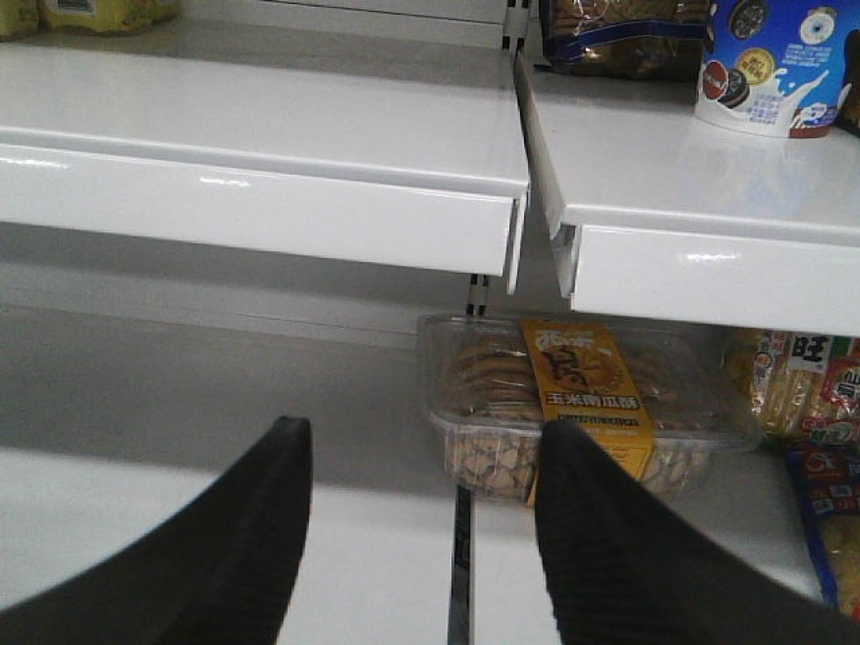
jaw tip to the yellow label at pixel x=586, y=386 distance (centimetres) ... 38.1
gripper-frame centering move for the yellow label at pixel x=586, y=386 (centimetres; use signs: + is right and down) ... (11.8, 16.0)
